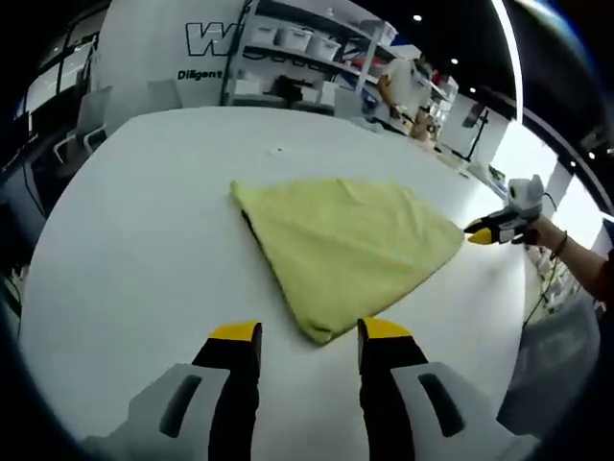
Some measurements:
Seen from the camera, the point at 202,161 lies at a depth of 30 cm.
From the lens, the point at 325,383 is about 11 cm away.
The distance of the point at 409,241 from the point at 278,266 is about 19 cm.
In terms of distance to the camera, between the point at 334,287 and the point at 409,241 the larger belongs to the point at 409,241.
